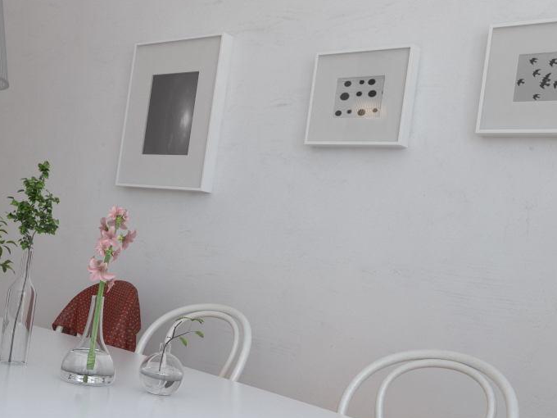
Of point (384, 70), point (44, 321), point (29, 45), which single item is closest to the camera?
point (384, 70)

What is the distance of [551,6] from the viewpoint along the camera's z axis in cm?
185

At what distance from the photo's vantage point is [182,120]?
2.47 metres

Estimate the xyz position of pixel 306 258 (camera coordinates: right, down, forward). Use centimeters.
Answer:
(8, 15, 215)

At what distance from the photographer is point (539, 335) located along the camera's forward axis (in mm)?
1739

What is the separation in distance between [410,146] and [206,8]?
3.16 feet

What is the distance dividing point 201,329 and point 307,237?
497mm

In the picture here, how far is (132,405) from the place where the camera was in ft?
4.00

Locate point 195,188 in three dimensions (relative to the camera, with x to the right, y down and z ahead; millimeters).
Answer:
(-274, -68, 2387)

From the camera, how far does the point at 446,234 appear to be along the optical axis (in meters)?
1.91

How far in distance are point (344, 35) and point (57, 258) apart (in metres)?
1.44

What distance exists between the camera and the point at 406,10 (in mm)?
2080

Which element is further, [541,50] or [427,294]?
[427,294]

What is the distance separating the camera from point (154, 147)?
99.8 inches

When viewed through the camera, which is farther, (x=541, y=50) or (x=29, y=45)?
(x=29, y=45)

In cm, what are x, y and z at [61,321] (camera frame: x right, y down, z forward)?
(-74, 38, 240)

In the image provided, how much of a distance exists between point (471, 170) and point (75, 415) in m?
1.22

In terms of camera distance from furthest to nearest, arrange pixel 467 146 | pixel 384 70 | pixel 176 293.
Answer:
1. pixel 176 293
2. pixel 384 70
3. pixel 467 146

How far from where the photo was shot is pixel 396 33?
6.85 ft

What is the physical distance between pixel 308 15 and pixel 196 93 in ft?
1.48

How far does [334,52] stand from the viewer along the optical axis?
2143 mm

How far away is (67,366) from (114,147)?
4.97 feet

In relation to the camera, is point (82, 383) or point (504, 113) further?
point (504, 113)
